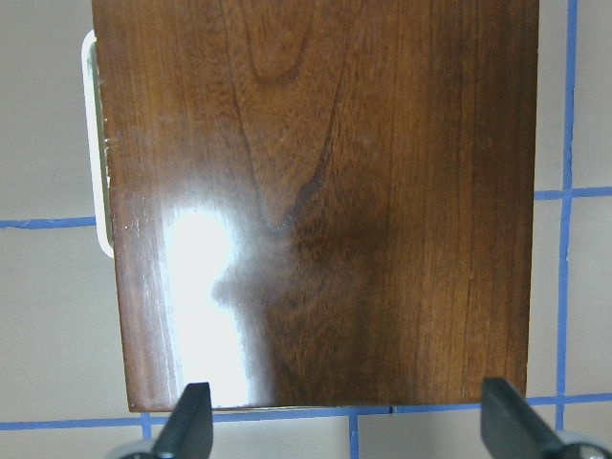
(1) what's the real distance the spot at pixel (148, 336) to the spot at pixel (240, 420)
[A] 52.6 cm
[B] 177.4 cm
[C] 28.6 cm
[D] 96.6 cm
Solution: C
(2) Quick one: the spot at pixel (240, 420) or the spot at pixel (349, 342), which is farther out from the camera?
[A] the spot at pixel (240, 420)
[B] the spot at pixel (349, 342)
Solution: A
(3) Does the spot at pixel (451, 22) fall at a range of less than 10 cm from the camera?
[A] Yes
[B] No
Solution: B
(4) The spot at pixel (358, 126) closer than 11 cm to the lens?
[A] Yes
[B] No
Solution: B
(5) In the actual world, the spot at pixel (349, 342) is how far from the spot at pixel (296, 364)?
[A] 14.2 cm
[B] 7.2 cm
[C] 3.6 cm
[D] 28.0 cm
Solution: C
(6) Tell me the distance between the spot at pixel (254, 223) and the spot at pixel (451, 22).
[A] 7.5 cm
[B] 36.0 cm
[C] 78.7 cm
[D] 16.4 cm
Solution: D
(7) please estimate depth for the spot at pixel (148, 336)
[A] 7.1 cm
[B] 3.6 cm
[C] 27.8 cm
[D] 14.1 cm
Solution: C
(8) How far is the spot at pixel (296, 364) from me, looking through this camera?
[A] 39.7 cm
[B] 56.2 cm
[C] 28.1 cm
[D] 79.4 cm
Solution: C
